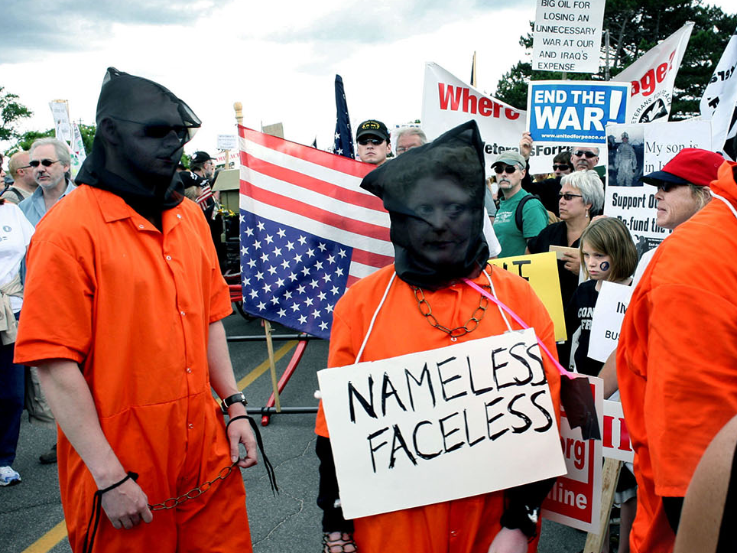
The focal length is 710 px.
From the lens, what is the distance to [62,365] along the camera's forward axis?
2.31m

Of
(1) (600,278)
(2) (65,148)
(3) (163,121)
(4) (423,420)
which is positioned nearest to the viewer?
(4) (423,420)

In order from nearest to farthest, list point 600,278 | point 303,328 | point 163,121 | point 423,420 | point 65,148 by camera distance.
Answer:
1. point 423,420
2. point 163,121
3. point 600,278
4. point 303,328
5. point 65,148

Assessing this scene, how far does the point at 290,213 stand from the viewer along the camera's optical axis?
15.6ft

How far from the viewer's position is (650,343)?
160cm

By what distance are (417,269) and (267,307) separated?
2.89 m

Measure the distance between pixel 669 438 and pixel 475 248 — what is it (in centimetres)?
86

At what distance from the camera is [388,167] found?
7.23 ft

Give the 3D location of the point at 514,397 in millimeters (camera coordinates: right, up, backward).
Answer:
(437, -362, -2067)

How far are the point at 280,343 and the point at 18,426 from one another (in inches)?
186

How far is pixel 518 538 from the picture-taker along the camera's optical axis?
1957 mm

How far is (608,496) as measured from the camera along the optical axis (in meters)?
3.28

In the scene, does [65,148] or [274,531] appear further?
[65,148]

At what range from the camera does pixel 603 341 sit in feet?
11.8

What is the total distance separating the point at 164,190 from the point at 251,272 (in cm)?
223

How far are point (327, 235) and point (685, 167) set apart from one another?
7.65 ft

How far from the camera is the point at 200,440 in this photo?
257cm

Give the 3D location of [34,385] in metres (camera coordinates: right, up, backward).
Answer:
(-2.53, -0.84, -5.72)

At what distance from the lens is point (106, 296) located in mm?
2371

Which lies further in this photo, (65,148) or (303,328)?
(65,148)

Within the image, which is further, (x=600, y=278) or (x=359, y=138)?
(x=359, y=138)

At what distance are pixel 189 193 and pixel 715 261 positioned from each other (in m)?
10.9

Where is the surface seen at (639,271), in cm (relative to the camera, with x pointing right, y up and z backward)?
(140, 3, -352)
